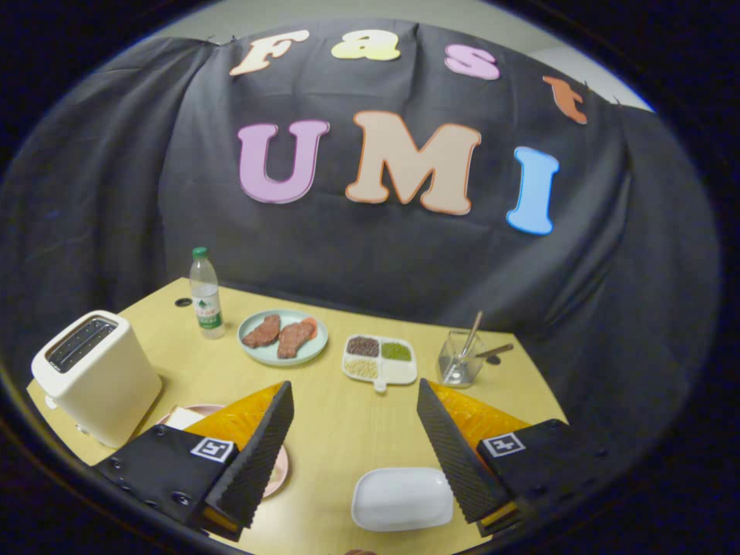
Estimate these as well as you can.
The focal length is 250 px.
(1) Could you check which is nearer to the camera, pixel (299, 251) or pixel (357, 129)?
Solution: pixel (357, 129)
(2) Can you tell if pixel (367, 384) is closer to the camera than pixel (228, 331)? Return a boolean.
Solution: true
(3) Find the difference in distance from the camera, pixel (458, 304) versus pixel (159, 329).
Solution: ~321mm
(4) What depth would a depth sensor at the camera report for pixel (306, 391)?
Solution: ~405mm
